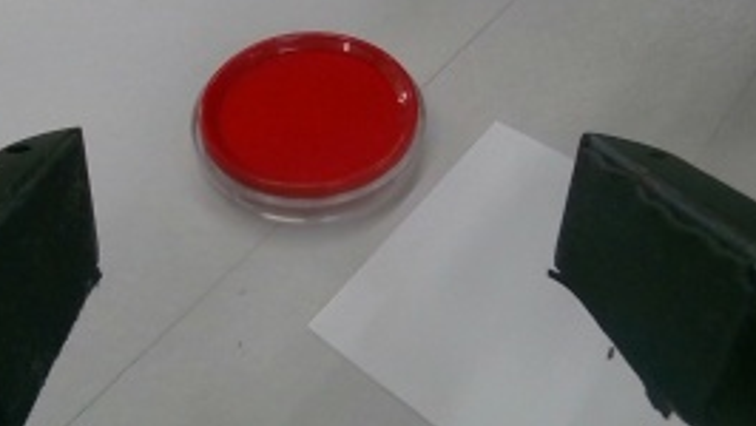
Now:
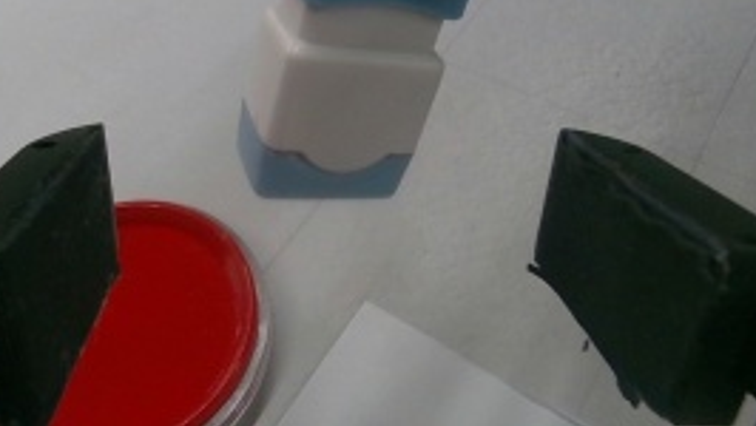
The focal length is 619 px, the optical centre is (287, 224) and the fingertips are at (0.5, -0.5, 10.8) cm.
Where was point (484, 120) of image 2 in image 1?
[593, 7]
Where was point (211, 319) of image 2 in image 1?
[366, 117]
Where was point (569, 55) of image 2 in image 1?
out of view
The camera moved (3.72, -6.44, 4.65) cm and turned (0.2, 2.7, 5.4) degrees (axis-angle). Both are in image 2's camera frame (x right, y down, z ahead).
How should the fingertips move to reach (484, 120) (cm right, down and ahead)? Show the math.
In image 1: (593, 7)
Lens distortion: small
Corrected for the turn = (593, 7) rotated by (-0.2, -2.7, -5.4) degrees = (536, -12)
Shift in y = -12 - 120 = -132 px
Pixels from centre = -12 - 224 = -236 px
Depth = (focal length * move down - pixels from centre * move ahead) / shift = (619 * (-6.44) - (-236) * 4.65) / (-132) = (-3986.36 - (-1097.4)) / (-132) = -2888.96 / (-132) = 21.9 cm
Right of the camera = (x - centre x) * depth / focal length = (484 - 287) * 21.9 / 619 = 7.0 cm
Down from the camera = (y - centre y) * depth / focal length = (120 - 224) * 21.9 / 619 = -3.7 cm
From the fingertips = (right, down, depth) - fingertips = (7.0, -3.7, 21.9) - (0.5, -0.5, 10.8) = (6.5, -3.2, 11.1) cm
Between the fingers? no
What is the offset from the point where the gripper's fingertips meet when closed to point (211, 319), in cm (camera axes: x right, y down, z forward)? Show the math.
In image 1: (366, 117)
Lens distortion: small
Corrected for the turn = (366, 117) rotated by (-0.2, -2.7, -5.4) degrees = (326, 114)
Shift in y = 114 - 319 = -205 px
Pixels from centre = 114 - 224 = -110 px
Depth = (focal length * move down - pixels from centre * move ahead) / shift = (619 * (-6.44) - (-110) * 4.65) / (-205) = (-3986.36 - (-511.5)) / (-205) = -3474.86 / (-205) = 17.0 cm
Right of the camera = (x - centre x) * depth / focal length = (211 - 287) * 17.0 / 619 = -2.1 cm
Down from the camera = (y - centre y) * depth / focal length = (319 - 224) * 17.0 / 619 = 2.6 cm
From the fingertips = (right, down, depth) - fingertips = (-2.1, 2.6, 17.0) - (0.5, -0.5, 10.8) = (-2.6, 3.1, 6.2) cm
Between the fingers? no
